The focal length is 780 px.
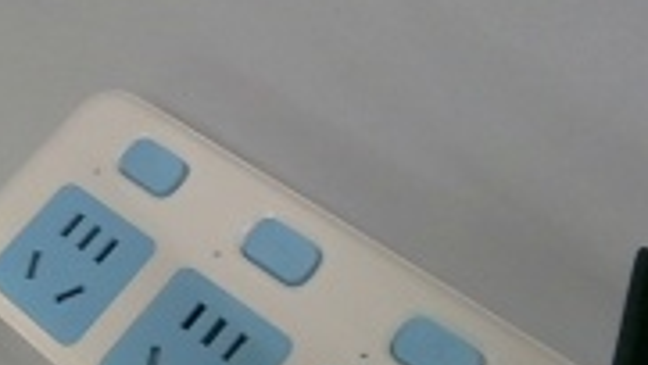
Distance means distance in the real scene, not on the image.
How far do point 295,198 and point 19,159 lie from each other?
0.101m

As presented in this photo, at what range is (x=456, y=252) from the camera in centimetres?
21.7

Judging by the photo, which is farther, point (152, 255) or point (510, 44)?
point (510, 44)

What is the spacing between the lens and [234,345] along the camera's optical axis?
0.575 ft

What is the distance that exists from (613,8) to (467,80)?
48 mm

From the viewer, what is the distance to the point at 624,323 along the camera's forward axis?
3.95 inches

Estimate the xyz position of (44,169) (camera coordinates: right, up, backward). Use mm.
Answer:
(-75, 4, -201)

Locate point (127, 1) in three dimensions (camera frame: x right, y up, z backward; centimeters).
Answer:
(-6.9, 6.4, -26.8)

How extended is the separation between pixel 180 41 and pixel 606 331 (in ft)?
0.494

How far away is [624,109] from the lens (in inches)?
9.25

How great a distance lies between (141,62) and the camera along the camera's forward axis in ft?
0.833

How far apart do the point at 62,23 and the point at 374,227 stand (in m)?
0.133

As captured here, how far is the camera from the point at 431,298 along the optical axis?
0.179m

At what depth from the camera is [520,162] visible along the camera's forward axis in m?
0.229

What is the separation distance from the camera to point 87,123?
0.208 meters

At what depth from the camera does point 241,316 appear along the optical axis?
0.585 ft

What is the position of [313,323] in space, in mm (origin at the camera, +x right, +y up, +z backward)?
(-3, -32, -177)

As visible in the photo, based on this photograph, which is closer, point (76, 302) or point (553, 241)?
point (76, 302)

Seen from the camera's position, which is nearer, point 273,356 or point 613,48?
point 273,356

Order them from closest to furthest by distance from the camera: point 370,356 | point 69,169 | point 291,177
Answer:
point 370,356 < point 69,169 < point 291,177

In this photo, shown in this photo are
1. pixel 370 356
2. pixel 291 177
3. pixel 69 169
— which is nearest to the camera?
pixel 370 356

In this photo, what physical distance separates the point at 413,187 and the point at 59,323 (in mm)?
104

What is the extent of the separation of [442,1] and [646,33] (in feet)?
0.186
